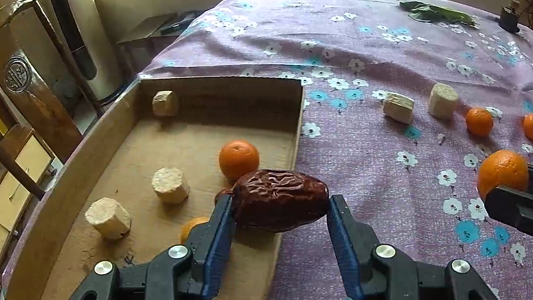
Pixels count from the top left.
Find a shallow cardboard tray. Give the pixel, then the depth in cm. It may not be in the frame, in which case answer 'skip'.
x=254, y=264, 16 centimetres

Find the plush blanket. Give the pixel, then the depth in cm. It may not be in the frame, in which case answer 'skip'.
skip

